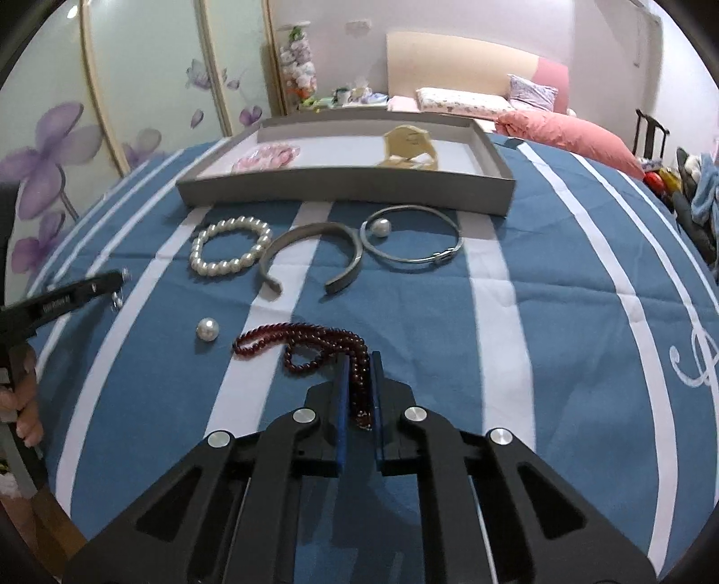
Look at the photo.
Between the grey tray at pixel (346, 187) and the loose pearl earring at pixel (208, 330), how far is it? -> about 14.7cm
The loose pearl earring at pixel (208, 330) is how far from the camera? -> about 13.9cm
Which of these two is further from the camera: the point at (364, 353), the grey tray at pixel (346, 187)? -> the grey tray at pixel (346, 187)
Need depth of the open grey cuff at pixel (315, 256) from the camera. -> about 18.3cm
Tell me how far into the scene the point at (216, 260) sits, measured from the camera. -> about 19.0cm
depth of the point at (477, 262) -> about 17.0cm
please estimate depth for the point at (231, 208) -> about 23.8cm
